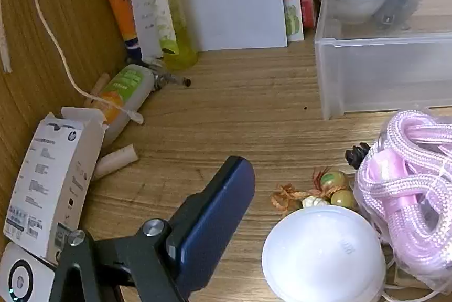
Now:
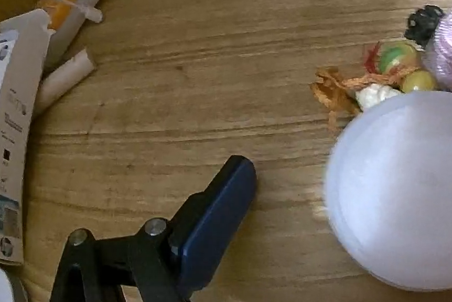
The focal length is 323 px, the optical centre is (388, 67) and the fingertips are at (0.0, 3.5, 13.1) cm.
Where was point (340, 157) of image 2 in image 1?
[272, 238]
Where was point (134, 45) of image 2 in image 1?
[167, 148]
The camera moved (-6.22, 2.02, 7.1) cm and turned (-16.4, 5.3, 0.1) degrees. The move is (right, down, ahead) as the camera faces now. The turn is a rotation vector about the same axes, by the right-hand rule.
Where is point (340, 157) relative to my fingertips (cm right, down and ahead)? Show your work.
Match in image 1: (272, 238)
Lens distortion: too large to triangulate
Depth: about 9.2 cm
Right of the camera = (x - centre x) * depth / focal length = (340 - 388) * 9.2 / 323 = -1.4 cm
Down from the camera = (y - centre y) * depth / focal length = (157 - 67) * 9.2 / 323 = 2.6 cm
Offset = (right, down, depth) - fingertips = (-1.4, 2.6, 9.2) - (0.0, 3.5, 13.1) = (-1.4, -0.9, -3.9) cm
Between the fingers? maybe
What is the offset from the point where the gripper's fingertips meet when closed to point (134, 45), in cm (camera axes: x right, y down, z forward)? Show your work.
Match in image 1: (167, 148)
Lens distortion: too large to triangulate
Depth: about 15.1 cm
Right of the camera: about -15.4 cm
Down from the camera: about -1.3 cm
Offset = (right, down, depth) - fingertips = (-15.4, -1.3, 15.1) - (0.0, 3.5, 13.1) = (-15.4, -4.8, 2.0) cm
Between the fingers? no
